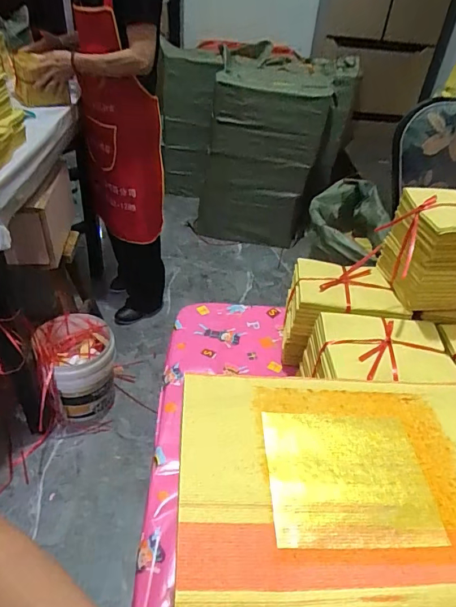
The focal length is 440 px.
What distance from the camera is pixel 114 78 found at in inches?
54.40

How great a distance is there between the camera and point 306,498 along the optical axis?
0.274m

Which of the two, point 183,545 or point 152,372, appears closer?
point 183,545

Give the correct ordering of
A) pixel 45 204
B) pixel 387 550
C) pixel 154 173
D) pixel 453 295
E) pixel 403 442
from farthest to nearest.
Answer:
pixel 154 173 → pixel 45 204 → pixel 453 295 → pixel 403 442 → pixel 387 550

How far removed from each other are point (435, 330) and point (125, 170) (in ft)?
4.059

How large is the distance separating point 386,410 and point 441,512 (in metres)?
0.078

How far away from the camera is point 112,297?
1953mm

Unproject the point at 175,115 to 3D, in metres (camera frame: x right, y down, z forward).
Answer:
(-0.308, -1.098, 2.533)

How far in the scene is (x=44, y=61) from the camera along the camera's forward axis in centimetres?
138.1

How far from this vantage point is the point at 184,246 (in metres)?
2.309

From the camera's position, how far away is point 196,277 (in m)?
2.117

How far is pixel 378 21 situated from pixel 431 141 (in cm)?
139.2

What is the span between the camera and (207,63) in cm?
223.2

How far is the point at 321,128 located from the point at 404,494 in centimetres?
187.6

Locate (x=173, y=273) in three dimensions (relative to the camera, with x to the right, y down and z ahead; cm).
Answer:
(-25.3, -13.9, 203.7)

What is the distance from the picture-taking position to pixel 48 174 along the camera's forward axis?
1253mm

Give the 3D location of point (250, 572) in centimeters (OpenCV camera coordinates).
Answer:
(1.3, 14.8, 23.9)

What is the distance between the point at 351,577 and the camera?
0.242m

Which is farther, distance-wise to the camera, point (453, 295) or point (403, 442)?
point (453, 295)

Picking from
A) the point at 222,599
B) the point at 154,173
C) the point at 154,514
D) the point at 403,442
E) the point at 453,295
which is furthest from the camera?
the point at 154,173

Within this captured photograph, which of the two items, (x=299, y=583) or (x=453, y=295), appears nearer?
(x=299, y=583)

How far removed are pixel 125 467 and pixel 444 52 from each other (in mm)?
2495

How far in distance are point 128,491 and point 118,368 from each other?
49.4 cm
